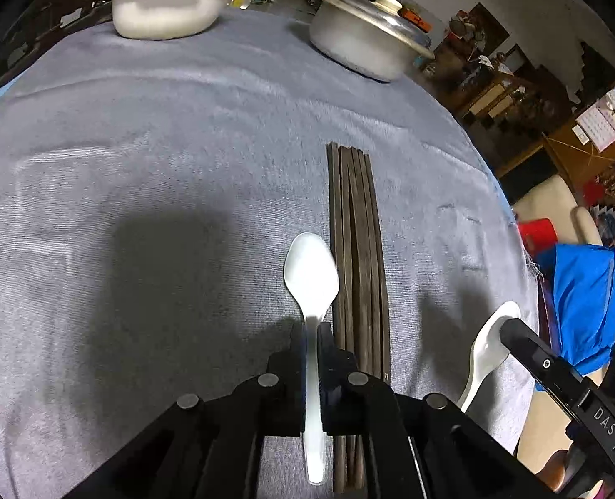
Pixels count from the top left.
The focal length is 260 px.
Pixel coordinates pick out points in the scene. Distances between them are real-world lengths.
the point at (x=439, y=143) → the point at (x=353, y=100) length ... 16.2 cm.
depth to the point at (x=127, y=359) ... 9.0 cm.
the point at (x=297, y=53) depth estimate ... 28.8 cm.
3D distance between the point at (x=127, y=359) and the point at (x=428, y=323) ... 19.5 cm.
